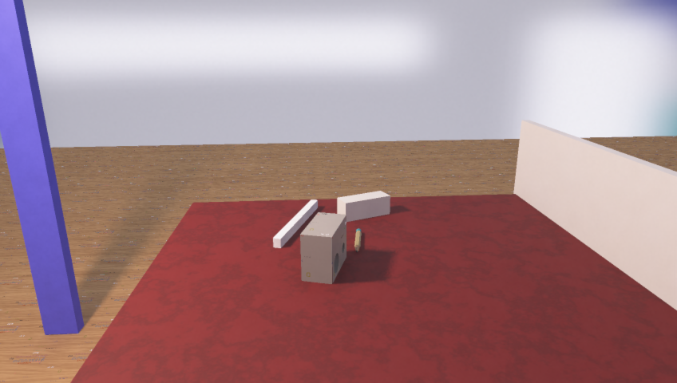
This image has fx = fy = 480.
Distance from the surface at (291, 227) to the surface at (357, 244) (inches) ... 5.8
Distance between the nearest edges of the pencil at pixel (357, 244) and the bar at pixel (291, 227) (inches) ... 4.9
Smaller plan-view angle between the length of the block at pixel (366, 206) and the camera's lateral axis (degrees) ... 27
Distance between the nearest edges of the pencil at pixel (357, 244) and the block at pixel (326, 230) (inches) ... 0.8
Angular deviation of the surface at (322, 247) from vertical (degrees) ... 0
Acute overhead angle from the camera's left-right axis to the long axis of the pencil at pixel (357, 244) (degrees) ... 86
